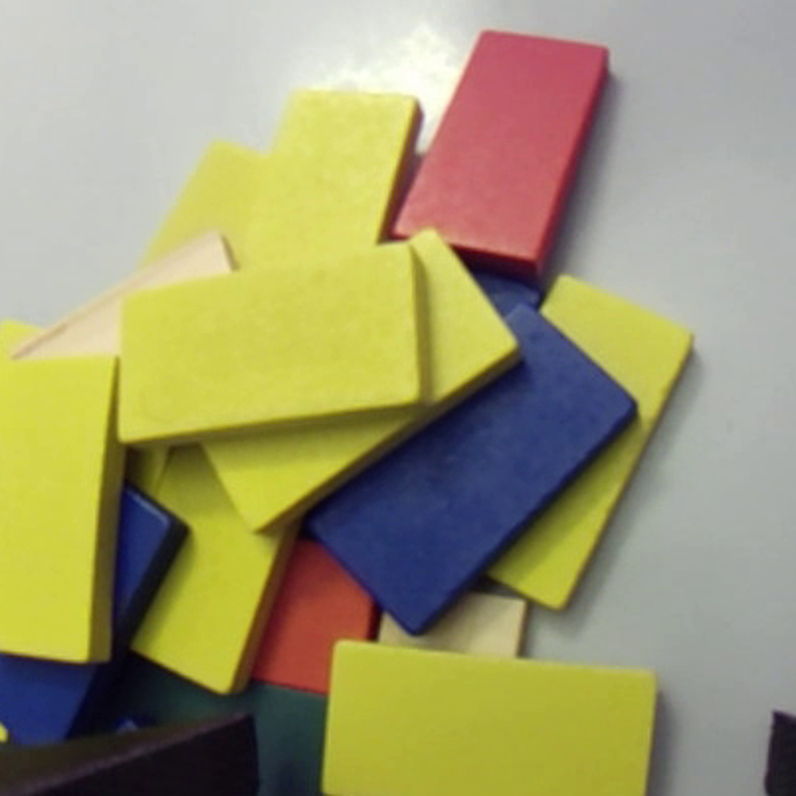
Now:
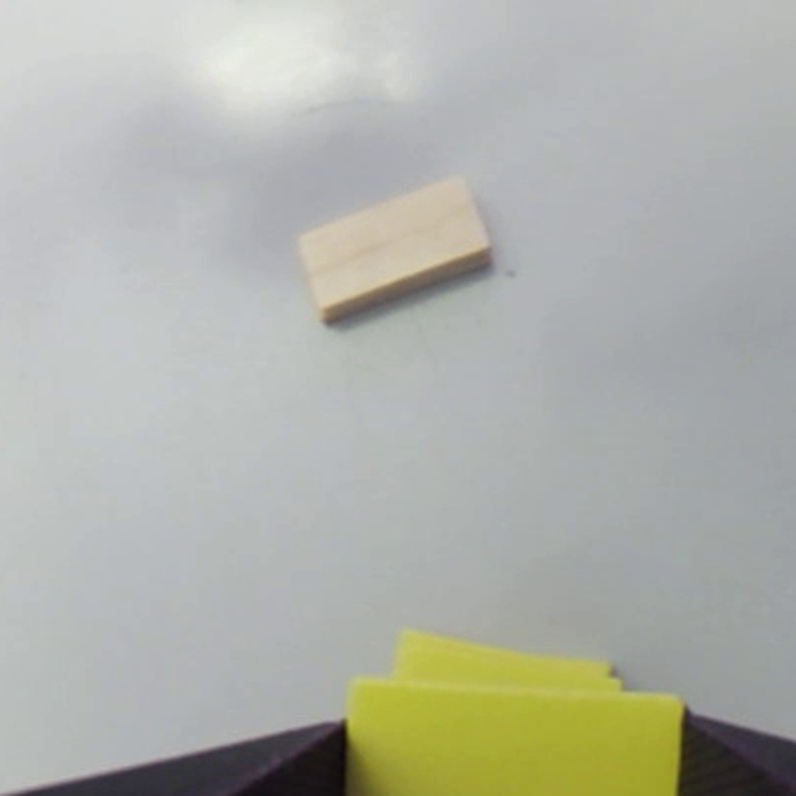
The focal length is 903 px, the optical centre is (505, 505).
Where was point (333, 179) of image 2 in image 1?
out of view
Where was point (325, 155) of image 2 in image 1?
out of view
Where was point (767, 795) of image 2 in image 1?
on the gripper
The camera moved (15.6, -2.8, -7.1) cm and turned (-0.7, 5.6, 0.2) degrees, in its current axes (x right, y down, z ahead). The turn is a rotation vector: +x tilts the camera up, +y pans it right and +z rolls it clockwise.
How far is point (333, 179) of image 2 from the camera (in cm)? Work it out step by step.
Same point in image 1: out of view, so can't triangulate
Estimated depth: about 20.0 cm
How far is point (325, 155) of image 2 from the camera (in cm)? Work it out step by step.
Same point in image 1: out of view, so can't triangulate
Estimated depth: about 20.1 cm
